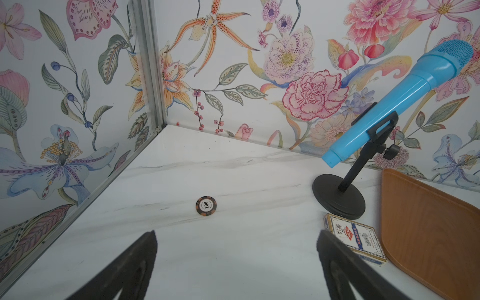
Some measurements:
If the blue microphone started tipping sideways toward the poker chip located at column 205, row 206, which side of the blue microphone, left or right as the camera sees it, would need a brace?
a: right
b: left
b: left
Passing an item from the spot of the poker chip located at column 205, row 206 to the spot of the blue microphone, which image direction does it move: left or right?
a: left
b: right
b: right
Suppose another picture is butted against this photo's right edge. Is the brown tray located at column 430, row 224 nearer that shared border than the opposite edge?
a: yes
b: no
a: yes
